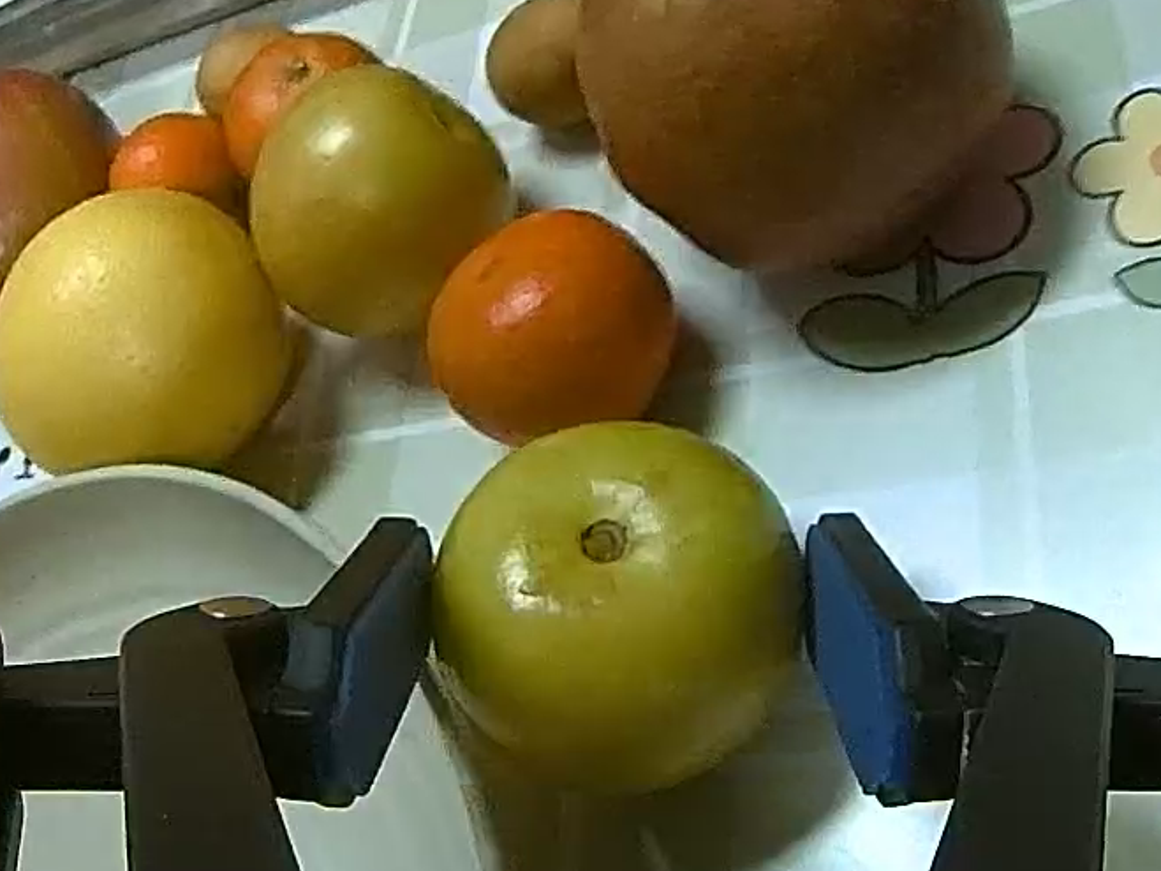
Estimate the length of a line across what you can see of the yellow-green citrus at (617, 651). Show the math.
Real size ≈ 4.0 cm
Edge pixels: (617, 420), (617, 797)
Size in pixels = 797 − 420 = 377 px
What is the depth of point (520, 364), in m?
0.190
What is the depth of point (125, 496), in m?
0.211
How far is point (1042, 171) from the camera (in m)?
0.196
